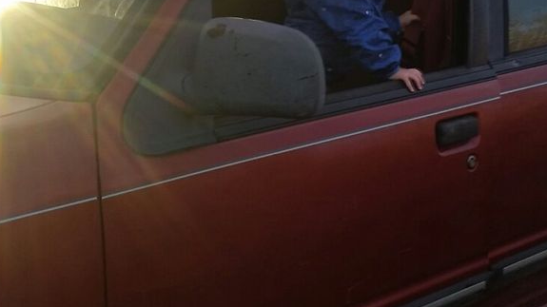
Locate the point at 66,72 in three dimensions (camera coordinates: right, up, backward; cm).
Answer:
(-45, 18, -214)

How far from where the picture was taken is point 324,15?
2.73 m

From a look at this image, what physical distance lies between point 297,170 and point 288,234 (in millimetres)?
151

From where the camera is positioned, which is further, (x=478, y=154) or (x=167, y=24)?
(x=478, y=154)

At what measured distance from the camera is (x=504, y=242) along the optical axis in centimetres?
304

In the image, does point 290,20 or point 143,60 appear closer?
point 143,60

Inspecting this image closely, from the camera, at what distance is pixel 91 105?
6.76ft

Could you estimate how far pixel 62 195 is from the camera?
1.97 m

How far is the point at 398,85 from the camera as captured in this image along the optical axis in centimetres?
268

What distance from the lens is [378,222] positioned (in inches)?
101

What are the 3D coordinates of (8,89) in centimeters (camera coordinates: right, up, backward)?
(-58, 14, -215)

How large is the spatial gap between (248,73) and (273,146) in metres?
0.33

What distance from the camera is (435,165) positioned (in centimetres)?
271

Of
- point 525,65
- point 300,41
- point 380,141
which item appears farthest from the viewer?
point 525,65

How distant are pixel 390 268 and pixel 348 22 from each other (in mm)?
676

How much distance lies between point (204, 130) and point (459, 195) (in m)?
0.94

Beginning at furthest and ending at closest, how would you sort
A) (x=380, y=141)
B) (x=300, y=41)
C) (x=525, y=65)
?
(x=525, y=65), (x=380, y=141), (x=300, y=41)

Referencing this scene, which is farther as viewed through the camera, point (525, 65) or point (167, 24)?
point (525, 65)

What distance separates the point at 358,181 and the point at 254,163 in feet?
1.17

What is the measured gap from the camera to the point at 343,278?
8.32ft

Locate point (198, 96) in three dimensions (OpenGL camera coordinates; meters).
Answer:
(-0.16, 0.12, -2.08)

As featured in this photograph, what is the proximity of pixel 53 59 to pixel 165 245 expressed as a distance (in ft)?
1.61

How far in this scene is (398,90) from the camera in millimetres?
2670
